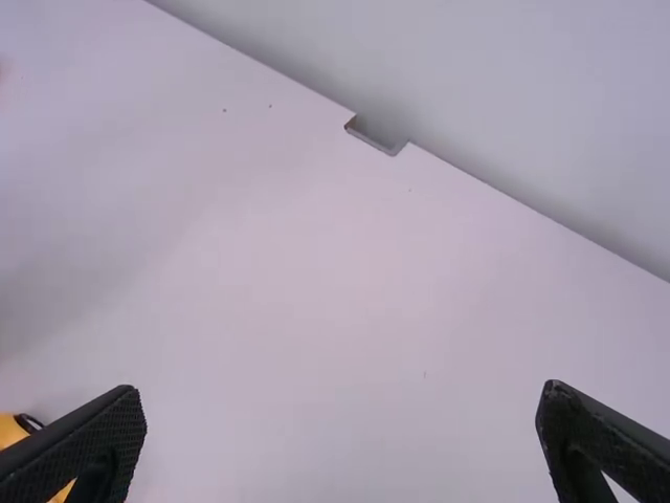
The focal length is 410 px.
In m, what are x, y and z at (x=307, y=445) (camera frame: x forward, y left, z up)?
(0.270, 0.019, -0.125)

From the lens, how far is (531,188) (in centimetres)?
40.8

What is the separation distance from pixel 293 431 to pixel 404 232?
0.628 ft

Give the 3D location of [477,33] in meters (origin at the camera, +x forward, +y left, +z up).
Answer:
(0.340, -0.118, 0.187)

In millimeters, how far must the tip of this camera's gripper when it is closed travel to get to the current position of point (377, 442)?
203

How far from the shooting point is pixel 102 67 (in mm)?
451

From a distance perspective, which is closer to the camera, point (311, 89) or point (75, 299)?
point (75, 299)

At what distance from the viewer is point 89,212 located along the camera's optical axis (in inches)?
13.73

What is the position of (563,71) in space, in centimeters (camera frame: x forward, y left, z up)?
(32.0, -17.9, 14.5)

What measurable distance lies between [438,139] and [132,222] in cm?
31.1

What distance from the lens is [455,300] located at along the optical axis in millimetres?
338

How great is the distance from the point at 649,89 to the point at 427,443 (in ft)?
0.979

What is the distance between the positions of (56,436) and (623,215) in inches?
17.11

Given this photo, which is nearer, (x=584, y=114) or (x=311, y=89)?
(x=584, y=114)

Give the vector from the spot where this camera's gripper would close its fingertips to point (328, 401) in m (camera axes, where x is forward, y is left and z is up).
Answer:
(0.191, 0.006, -0.066)

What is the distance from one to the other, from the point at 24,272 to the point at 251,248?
0.174m

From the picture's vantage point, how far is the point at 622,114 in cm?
31.6

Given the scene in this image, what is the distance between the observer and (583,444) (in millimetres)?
77

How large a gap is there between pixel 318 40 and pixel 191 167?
0.200m

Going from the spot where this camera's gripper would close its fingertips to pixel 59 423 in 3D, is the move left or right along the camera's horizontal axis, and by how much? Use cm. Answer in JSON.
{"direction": "left", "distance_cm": 5.1}

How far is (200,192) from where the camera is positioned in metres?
0.371

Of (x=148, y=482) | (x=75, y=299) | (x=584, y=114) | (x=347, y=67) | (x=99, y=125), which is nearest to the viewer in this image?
(x=148, y=482)

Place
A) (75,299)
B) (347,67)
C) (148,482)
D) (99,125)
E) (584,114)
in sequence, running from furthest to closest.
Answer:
(347,67) > (99,125) > (584,114) > (75,299) > (148,482)

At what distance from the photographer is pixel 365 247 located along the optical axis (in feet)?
1.172

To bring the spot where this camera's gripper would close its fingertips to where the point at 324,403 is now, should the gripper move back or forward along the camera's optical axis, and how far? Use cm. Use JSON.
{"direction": "forward", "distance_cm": 19.0}

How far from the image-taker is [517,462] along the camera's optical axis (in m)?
0.276

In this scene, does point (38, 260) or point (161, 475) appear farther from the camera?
point (38, 260)
